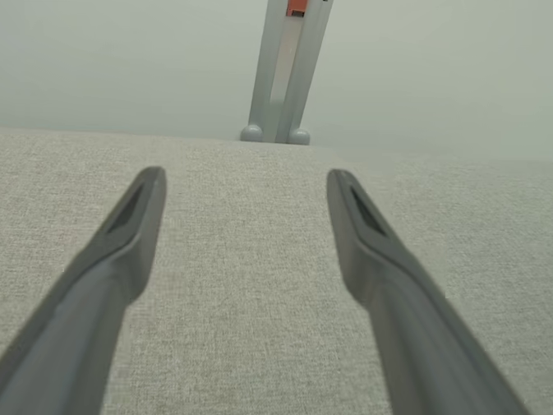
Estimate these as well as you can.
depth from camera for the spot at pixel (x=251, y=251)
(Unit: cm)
About 27.3 centimetres from the camera.
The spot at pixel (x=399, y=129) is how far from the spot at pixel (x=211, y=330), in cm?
About 65.7 centimetres, straight-line.
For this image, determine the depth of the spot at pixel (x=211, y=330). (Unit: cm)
Around 22.2 centimetres.
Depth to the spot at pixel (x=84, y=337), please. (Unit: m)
0.065 metres, roughly.
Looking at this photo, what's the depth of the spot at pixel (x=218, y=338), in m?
I'd estimate 0.220 metres.
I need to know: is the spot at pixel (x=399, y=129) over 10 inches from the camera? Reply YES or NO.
YES.
